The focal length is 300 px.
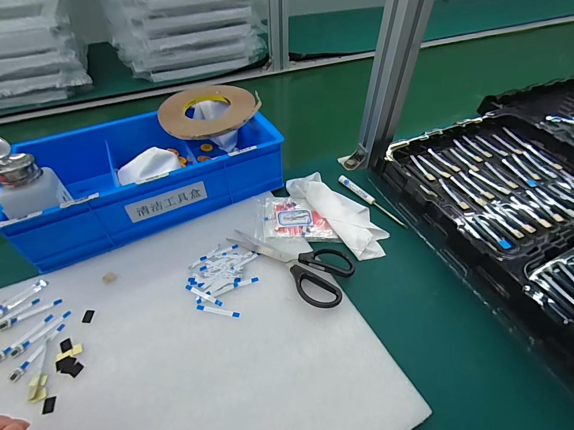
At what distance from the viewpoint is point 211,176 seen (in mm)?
407

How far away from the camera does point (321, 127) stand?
0.927m

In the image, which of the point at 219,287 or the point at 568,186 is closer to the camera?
the point at 219,287

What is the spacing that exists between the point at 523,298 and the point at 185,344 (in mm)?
358

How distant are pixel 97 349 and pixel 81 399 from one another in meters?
0.046

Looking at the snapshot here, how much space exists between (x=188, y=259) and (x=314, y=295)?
0.540ft

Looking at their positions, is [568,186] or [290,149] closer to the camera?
[568,186]

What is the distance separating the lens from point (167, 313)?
13.39 inches

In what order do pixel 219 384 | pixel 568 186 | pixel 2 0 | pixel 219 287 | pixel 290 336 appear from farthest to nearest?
pixel 2 0, pixel 568 186, pixel 219 287, pixel 290 336, pixel 219 384

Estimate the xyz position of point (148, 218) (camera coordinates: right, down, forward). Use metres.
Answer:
(-0.183, 0.005, 0.400)

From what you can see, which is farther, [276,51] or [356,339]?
[276,51]

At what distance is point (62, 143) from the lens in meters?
0.434

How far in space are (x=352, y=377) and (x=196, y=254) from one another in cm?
22.9

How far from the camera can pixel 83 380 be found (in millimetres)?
299

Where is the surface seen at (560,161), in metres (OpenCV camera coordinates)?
(0.443, -0.087, 0.492)

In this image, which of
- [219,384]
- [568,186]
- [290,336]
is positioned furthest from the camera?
[568,186]

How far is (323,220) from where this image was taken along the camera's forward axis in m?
0.431

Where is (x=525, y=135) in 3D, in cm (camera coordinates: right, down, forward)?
(41.6, -13.9, 52.9)

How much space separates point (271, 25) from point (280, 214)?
1.849ft

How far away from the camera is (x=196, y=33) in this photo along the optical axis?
727mm

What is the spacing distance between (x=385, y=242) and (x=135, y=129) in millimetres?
486

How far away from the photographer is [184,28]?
0.711 meters

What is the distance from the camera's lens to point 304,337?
12.77 inches
